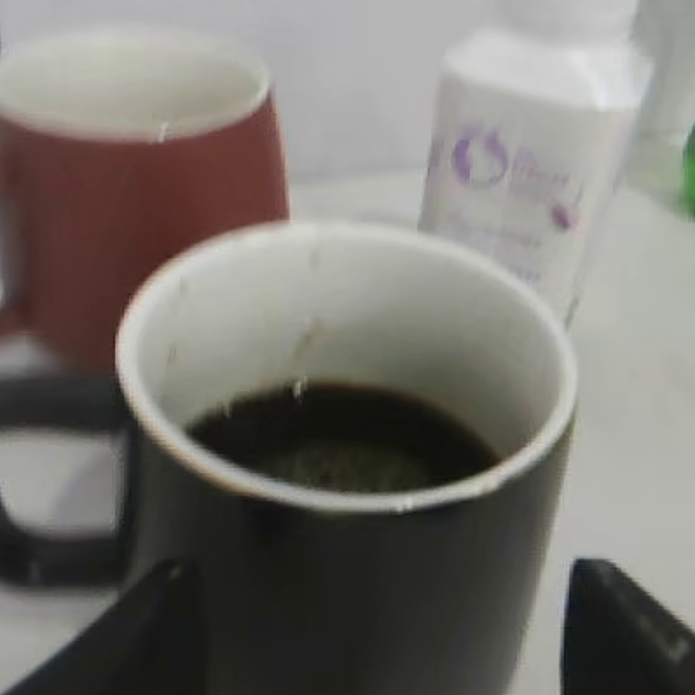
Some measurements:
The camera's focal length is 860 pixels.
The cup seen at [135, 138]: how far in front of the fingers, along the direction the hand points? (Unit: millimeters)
123 mm

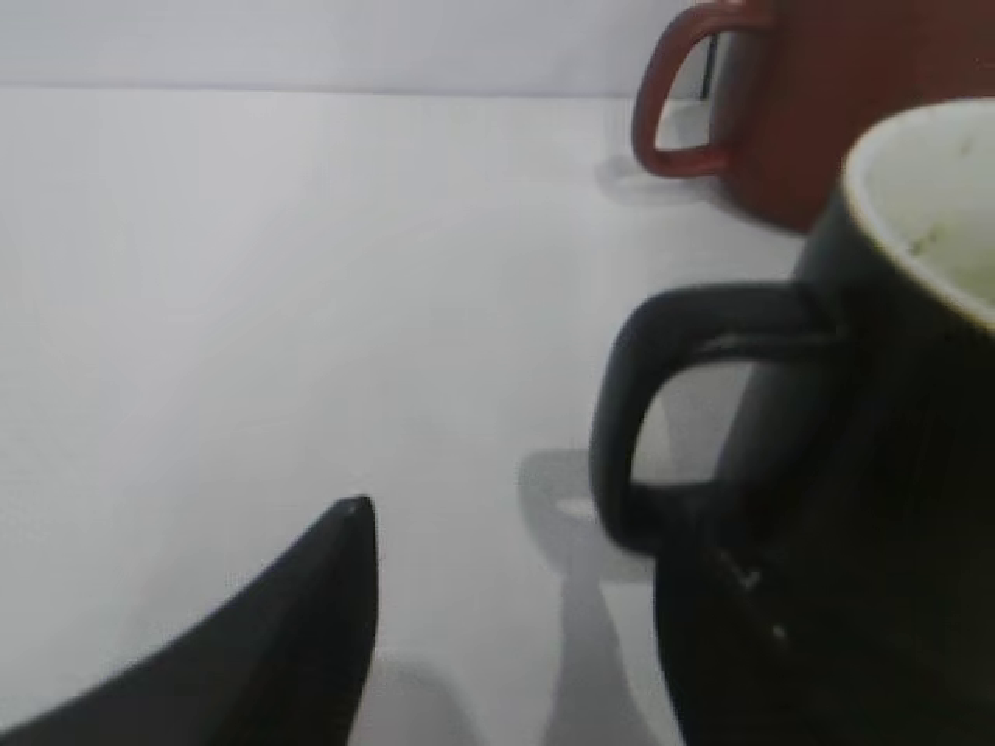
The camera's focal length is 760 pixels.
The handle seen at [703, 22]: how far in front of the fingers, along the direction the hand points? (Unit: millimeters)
157 mm

